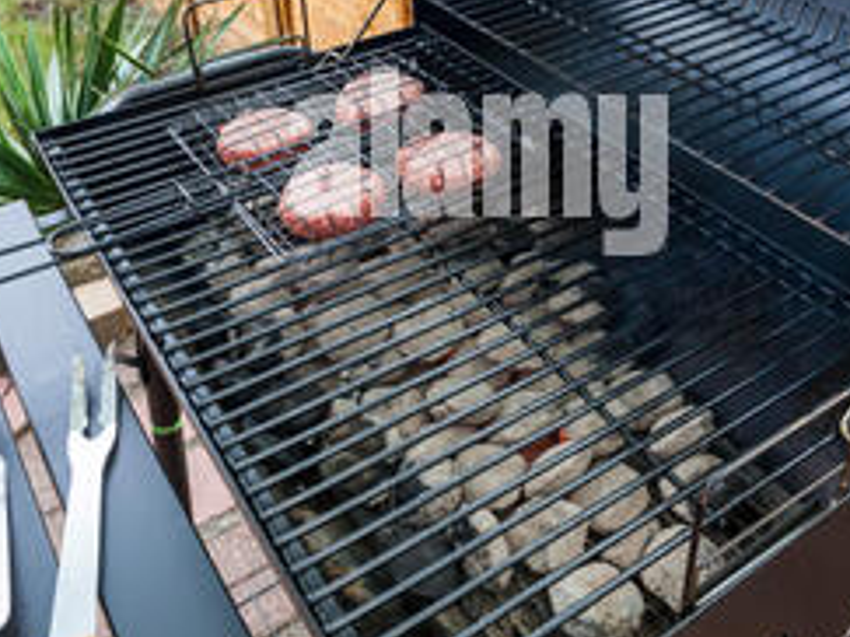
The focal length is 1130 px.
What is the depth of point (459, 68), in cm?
130.5
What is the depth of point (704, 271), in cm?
102.0
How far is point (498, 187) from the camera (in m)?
1.108
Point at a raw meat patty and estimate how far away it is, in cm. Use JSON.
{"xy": [330, 201], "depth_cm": 103.9}
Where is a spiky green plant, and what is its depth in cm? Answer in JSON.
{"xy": [29, 110], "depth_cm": 180.7}
